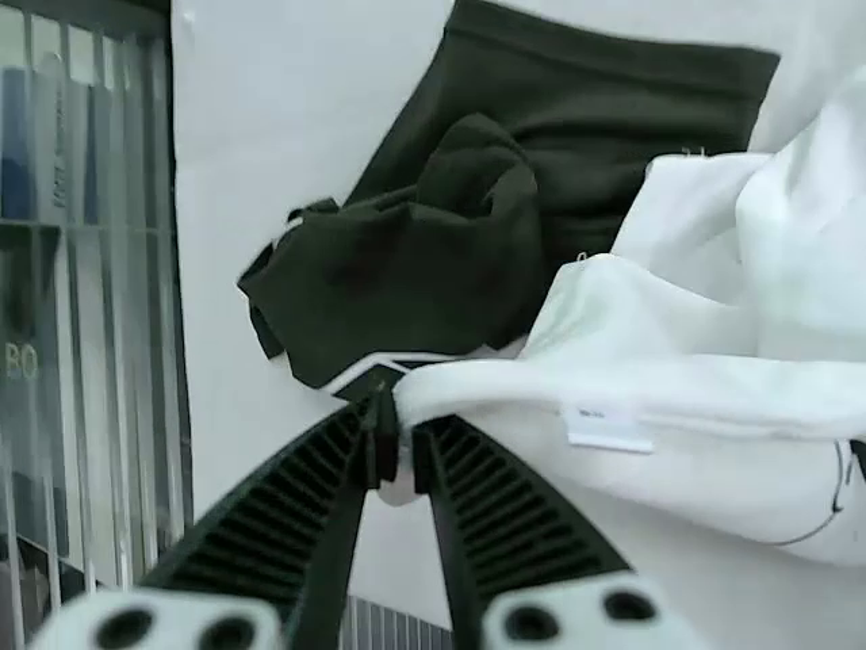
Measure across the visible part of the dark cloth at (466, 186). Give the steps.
Actual span: about 26.4 cm
Edges: (268, 354), (639, 42)
Apparent span = sqrt((639 - 268)^2 + (354 - 42)^2) = 485 px
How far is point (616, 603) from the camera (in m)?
0.076
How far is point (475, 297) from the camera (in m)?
0.265
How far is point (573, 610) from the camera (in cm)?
7.3
